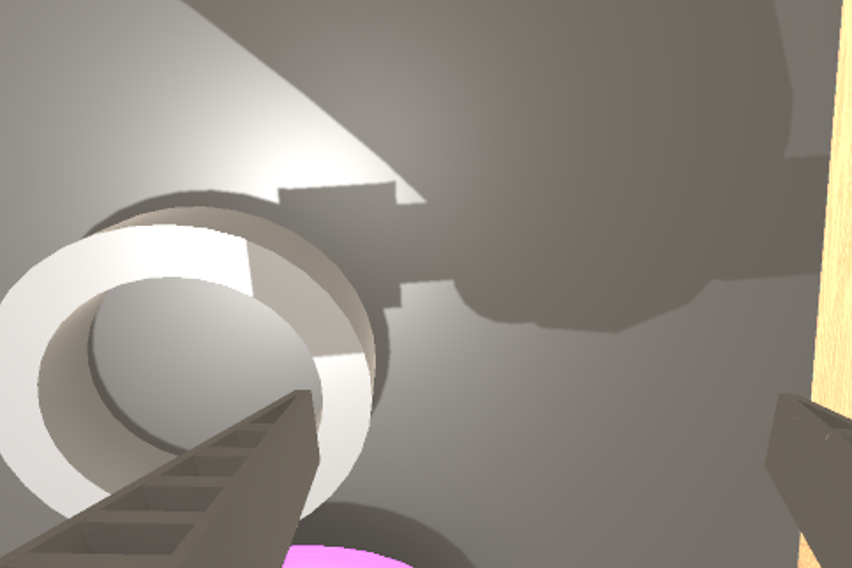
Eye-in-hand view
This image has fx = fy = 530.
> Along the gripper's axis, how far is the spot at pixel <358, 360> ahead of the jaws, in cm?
about 4.2 cm
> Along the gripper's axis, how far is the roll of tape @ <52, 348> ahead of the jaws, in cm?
about 3.3 cm
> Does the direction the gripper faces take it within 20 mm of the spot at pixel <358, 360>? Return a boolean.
false
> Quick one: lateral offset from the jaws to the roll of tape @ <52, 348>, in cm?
left: 13.1 cm
